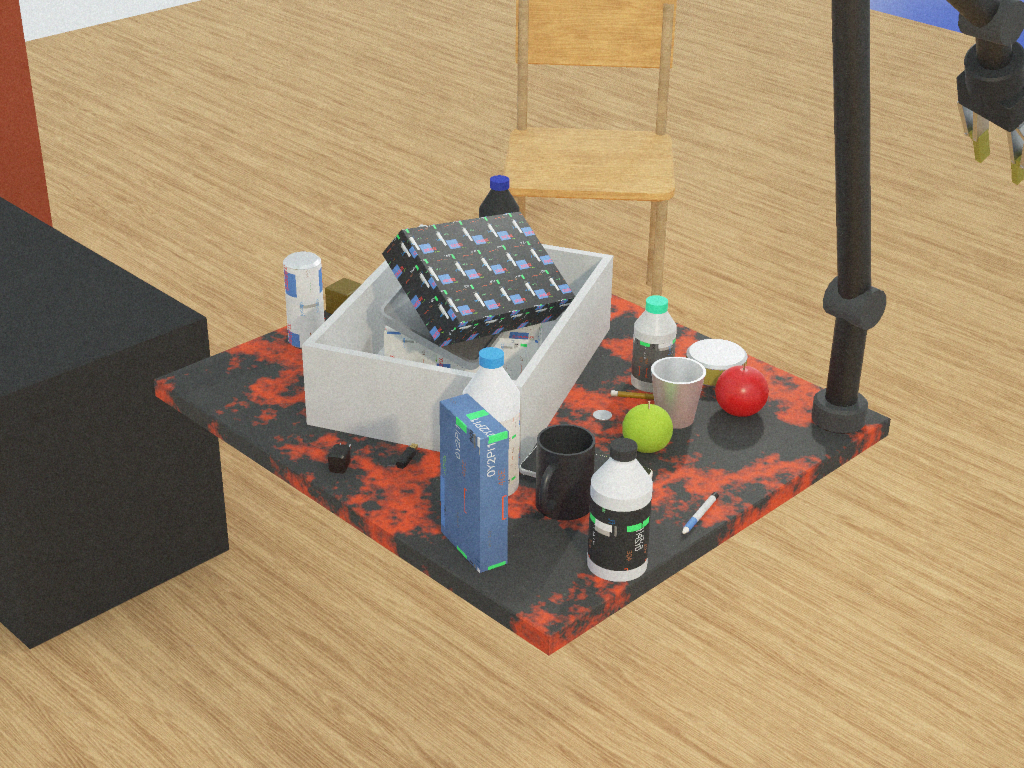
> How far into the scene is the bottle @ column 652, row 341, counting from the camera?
6.9 ft
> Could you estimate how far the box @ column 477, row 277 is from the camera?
6.8 ft
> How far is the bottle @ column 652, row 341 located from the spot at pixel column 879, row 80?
14.0 ft
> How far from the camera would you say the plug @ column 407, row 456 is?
6.5 ft
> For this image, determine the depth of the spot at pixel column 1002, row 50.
6.2 ft
